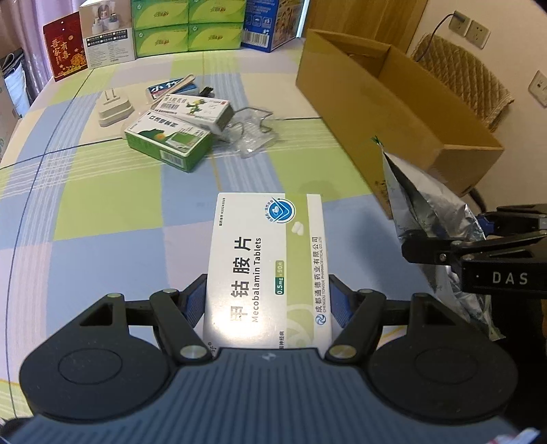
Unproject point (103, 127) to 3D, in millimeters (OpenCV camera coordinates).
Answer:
(-269, -146, 333)

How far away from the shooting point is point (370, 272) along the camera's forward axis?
0.26m

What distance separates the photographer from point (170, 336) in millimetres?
66

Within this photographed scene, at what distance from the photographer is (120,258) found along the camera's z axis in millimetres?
230

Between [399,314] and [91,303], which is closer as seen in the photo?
[399,314]

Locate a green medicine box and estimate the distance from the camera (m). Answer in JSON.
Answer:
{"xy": [168, 143], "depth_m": 0.287}

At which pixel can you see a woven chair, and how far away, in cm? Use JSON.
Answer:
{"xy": [461, 79], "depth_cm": 56.6}

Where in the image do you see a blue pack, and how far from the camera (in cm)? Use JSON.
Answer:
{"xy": [170, 87], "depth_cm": 35.9}

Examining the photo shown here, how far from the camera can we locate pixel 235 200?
16.2 cm

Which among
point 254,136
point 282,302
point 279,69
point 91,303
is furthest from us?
point 279,69

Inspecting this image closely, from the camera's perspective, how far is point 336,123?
37.0 cm

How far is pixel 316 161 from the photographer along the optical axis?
0.35 m

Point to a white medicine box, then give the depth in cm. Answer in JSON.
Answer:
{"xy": [194, 109], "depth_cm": 30.5}

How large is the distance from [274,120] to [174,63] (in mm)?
300

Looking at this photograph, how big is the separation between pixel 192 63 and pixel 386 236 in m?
0.51

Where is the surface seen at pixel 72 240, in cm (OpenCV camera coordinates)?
(-22.4, 2.7, 22.8)

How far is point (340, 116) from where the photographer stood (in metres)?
0.36

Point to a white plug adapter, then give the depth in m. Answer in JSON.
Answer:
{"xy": [113, 109], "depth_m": 0.325}

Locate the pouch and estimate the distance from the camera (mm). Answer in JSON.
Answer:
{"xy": [424, 204], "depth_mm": 143}

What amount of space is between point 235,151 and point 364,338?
0.31 meters

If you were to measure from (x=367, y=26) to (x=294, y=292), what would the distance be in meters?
0.95

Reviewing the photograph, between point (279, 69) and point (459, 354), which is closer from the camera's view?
point (459, 354)

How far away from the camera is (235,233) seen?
15.0cm
